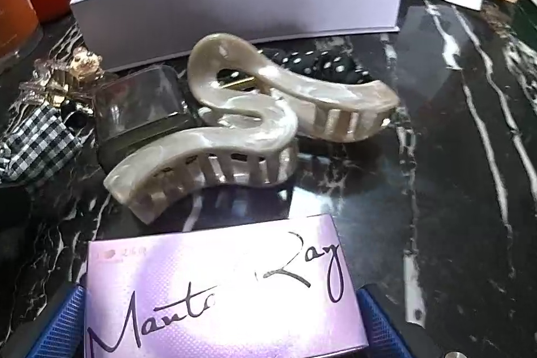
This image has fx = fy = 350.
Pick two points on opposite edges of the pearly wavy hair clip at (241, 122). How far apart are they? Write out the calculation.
Real size: about 6.9 cm
Endpoints: (199, 42), (274, 185)
Apparent size = sqrt((274 - 199)^2 + (185 - 42)^2) = 161 px
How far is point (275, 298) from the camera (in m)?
0.103
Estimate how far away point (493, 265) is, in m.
0.116
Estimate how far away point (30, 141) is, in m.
0.133
